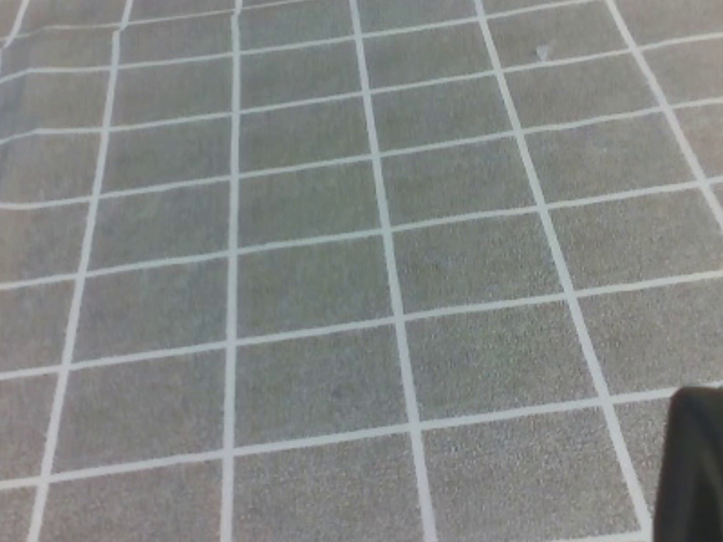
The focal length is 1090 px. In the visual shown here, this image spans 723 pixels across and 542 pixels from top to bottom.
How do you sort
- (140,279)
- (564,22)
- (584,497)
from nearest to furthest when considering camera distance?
1. (584,497)
2. (140,279)
3. (564,22)

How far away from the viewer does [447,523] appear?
262 mm

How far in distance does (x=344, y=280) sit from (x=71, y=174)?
12.1 cm

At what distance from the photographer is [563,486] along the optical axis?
0.869 ft

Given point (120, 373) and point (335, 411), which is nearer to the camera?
point (335, 411)

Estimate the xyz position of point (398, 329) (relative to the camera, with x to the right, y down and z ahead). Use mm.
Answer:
(10, 17, 309)

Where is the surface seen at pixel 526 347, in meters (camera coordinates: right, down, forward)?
(0.045, 0.021, 0.298)

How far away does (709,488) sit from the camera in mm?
95

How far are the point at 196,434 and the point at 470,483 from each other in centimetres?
7.5

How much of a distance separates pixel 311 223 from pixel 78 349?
0.270ft

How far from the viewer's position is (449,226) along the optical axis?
1.106 ft

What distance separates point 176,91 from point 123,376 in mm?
145

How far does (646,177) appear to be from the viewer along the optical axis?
1.120 feet

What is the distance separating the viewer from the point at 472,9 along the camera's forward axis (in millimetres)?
430

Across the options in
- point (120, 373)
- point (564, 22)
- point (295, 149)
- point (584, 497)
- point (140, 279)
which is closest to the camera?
point (584, 497)

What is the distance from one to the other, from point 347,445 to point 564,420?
2.18 inches

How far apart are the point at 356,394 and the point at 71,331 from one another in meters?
0.093

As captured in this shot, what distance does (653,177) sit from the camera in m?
0.341

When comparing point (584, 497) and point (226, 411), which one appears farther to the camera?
point (226, 411)

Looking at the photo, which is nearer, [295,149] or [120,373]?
[120,373]

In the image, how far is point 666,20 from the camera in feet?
1.325

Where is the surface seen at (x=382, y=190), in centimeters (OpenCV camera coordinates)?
(0.7, -2.6, 35.5)

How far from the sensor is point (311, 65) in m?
0.415
